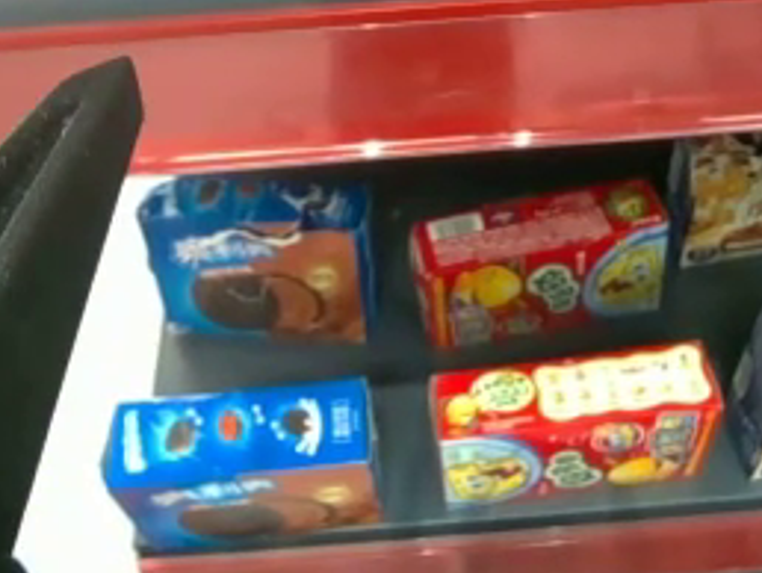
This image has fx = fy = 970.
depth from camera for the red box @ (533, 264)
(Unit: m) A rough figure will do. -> That's 0.55m.
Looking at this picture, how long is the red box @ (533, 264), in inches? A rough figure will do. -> About 6in, I think.
